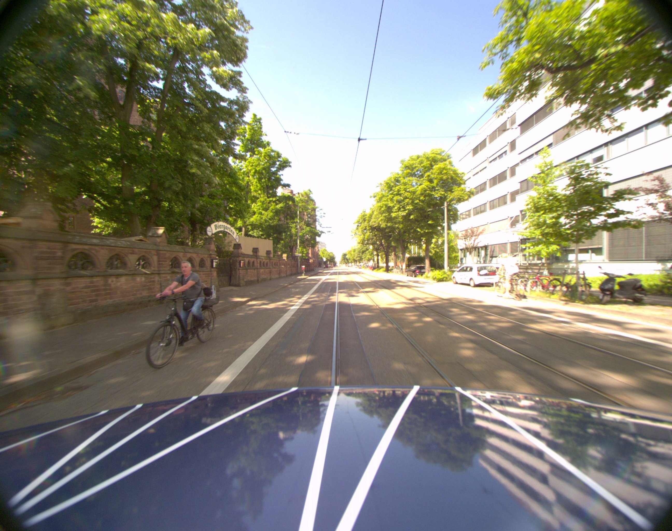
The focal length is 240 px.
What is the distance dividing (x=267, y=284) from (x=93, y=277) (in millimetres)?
12402

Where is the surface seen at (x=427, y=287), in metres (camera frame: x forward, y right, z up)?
(16.35, 6.25, -1.32)

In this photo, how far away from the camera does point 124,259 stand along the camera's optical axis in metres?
7.39

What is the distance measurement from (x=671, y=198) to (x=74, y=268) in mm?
24643

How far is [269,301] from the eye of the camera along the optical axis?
37.2 feet

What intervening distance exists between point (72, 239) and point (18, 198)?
24.6ft

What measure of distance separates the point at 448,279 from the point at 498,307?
12.0 meters

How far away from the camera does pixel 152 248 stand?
8.62 meters

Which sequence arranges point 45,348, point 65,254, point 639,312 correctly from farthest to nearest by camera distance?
point 639,312 > point 65,254 > point 45,348

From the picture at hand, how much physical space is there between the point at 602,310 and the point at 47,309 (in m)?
15.6

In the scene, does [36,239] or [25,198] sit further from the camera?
[25,198]

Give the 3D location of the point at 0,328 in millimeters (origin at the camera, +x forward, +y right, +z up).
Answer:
(4640, -6616, -1181)

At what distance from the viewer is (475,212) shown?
1458 inches

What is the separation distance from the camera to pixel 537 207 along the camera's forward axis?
32.1 feet

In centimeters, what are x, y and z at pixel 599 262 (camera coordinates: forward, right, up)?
(1792, 1991, 43)

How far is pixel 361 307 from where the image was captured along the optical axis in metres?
9.08

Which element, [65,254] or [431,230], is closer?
[65,254]

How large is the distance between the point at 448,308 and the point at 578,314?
3889 mm

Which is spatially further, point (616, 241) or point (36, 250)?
point (616, 241)

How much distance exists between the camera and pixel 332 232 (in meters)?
46.6

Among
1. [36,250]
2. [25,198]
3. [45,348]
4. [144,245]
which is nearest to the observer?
[45,348]

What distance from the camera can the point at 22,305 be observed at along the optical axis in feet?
16.3

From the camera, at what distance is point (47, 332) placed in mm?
5244
